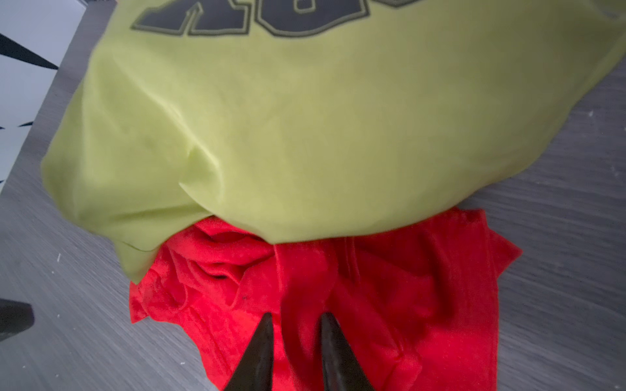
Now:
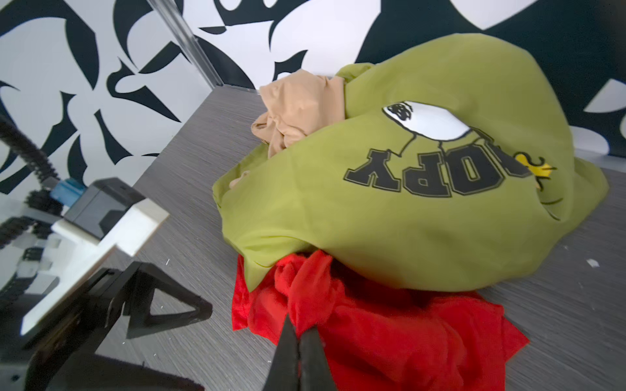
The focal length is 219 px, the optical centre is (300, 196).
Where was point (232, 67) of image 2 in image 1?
out of view
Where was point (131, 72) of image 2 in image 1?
out of view
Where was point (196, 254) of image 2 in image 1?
[88, 241]
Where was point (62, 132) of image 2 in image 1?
out of view
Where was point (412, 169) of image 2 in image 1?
out of view
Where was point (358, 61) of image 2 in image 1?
out of view
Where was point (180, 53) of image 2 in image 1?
out of view
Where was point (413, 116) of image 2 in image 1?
out of view
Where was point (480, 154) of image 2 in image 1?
out of view
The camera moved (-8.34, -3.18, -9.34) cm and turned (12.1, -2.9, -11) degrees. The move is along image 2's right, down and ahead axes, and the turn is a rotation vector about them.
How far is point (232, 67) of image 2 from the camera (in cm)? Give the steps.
In image 1: out of view, so can't triangulate
Depth by eye ≈ 55.8 cm
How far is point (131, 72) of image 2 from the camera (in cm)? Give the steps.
In image 1: out of view, so can't triangulate
Depth by eye ≈ 50.2 cm
